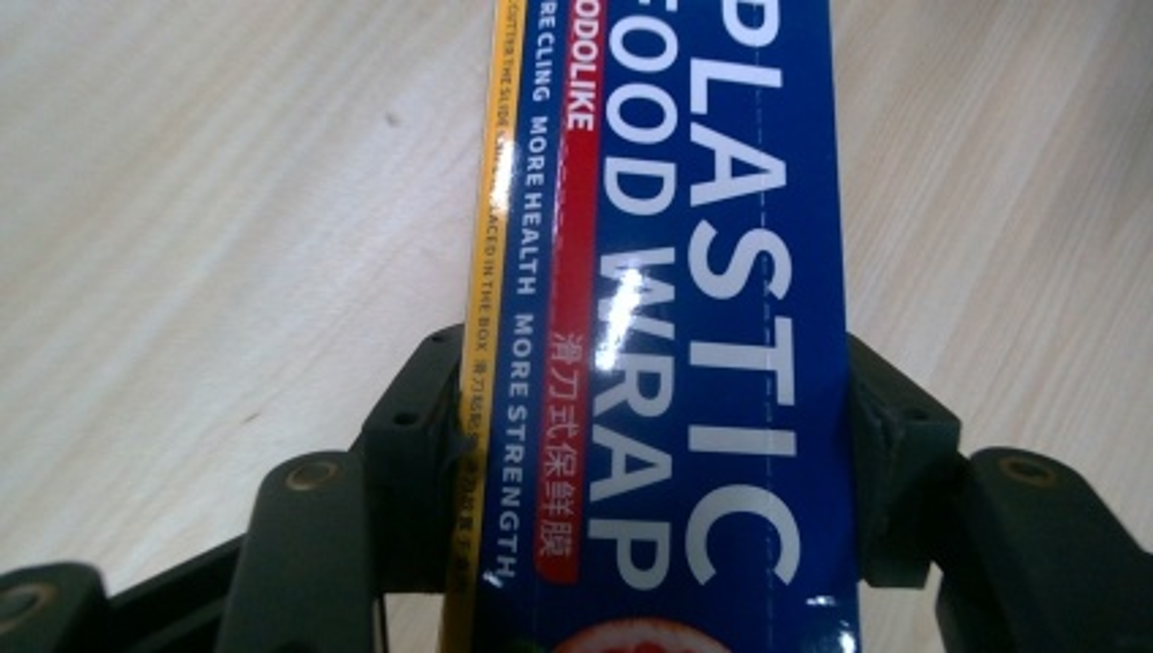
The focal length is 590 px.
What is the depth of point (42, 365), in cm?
12.7
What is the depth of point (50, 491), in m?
0.126
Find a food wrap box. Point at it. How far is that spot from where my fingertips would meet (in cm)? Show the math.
Where the fingertips would meet: at (627, 366), depth ~ 11.4 cm
Food wrap box: at (654, 534), depth ~ 7.7 cm
Forward = object depth - fingertip depth = 7.7 - 11.4 = -3.7 cm
Right of the fingertips ~ 0.0 cm
Down from the fingertips ~ 2.0 cm
Straight-line distance = sqrt(forward**2 + right**2 + down**2) = sqrt((-3.7)**2 + 0.0**2 + 2.0**2) = 4.2 cm
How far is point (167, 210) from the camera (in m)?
0.135
